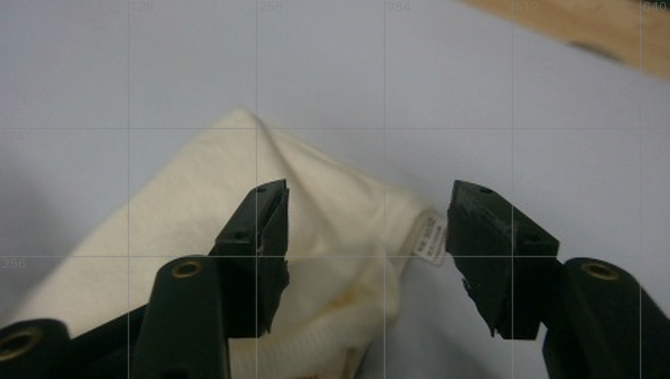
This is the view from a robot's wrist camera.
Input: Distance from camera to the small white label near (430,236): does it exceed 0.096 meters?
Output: yes
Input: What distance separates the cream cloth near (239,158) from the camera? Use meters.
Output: 0.170 meters
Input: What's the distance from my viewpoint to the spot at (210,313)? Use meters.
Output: 0.054 meters
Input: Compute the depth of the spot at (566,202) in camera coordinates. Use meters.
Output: 0.148 meters
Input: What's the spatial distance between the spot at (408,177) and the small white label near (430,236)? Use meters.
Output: 0.030 meters
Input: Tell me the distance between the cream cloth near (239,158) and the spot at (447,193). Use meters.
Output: 0.101 meters
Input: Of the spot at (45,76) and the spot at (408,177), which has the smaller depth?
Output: the spot at (408,177)
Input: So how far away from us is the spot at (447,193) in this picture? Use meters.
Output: 0.154 meters
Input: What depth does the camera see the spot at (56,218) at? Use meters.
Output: 0.160 meters
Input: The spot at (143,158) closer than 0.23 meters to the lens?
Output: yes
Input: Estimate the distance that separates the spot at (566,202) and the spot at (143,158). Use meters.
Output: 0.201 meters
